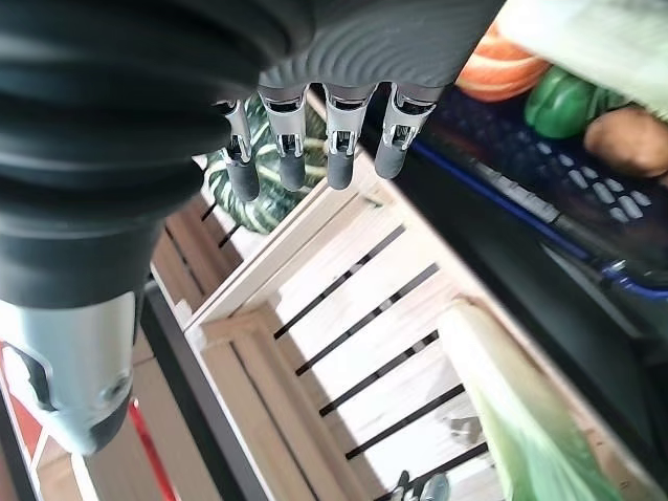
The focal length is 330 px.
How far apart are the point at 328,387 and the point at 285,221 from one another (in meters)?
0.337

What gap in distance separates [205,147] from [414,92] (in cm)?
8.6

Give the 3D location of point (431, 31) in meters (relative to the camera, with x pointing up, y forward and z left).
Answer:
(0.049, 0.080, -0.022)

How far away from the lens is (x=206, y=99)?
61 millimetres

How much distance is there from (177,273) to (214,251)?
4.25 inches

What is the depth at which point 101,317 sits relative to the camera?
64 mm

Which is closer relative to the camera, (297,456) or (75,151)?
(75,151)

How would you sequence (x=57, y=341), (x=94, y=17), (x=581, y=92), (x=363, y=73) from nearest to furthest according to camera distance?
1. (x=94, y=17)
2. (x=57, y=341)
3. (x=363, y=73)
4. (x=581, y=92)

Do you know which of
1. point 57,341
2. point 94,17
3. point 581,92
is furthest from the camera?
point 581,92

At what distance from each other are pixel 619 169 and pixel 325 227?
0.398 metres

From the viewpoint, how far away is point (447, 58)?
9.1 cm

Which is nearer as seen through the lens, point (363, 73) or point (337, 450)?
point (363, 73)

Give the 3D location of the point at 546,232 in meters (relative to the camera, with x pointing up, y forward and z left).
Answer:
(0.022, 0.425, -0.257)

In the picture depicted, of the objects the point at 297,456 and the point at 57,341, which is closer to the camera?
the point at 57,341

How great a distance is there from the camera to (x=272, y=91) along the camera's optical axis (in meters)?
0.124

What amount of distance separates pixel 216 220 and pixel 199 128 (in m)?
0.709

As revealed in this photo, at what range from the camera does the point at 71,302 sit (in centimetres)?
6.0

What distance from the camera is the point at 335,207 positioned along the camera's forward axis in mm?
501

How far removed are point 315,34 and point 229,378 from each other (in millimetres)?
546

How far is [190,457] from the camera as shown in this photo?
0.470 m

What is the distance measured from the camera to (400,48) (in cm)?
8.4

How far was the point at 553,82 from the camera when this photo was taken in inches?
18.80

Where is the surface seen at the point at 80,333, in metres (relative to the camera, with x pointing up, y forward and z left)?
(-0.016, 0.063, 0.050)
